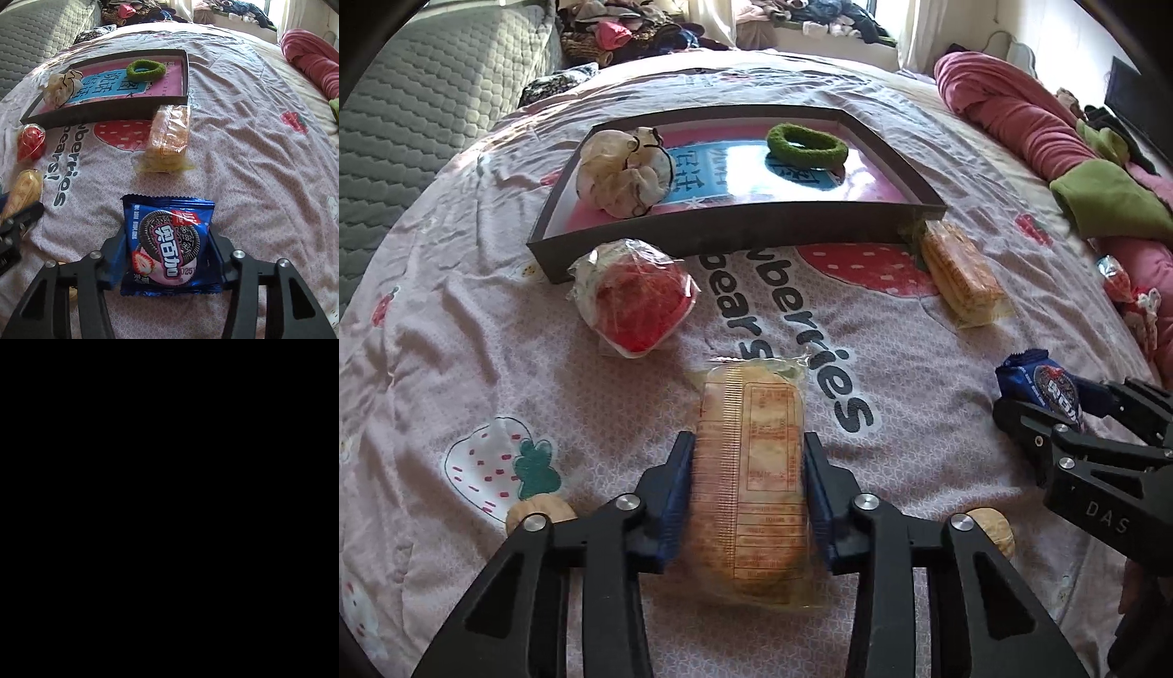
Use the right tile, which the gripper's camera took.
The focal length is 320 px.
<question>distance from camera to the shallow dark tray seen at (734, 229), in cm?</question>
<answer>19.2 cm</answer>
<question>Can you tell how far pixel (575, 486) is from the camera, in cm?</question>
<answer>11.7 cm</answer>
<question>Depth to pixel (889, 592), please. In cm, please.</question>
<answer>4.7 cm</answer>
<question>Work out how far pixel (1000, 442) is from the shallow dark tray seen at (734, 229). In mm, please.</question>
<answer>197 mm</answer>
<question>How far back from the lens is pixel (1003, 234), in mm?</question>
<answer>236 mm</answer>
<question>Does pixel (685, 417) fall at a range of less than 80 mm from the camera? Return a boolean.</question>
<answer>false</answer>
